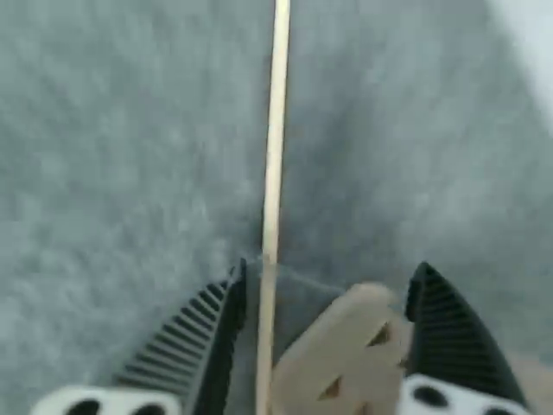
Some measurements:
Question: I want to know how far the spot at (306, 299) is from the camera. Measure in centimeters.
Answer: 16.9 centimeters

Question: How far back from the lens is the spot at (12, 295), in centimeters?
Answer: 12.7 centimeters

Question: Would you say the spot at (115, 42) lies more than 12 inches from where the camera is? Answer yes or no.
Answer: no

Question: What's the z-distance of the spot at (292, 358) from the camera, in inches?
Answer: 6.1 inches

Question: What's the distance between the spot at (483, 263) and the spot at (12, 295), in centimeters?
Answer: 21.4 centimeters

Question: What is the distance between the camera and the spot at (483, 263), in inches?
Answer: 8.3 inches

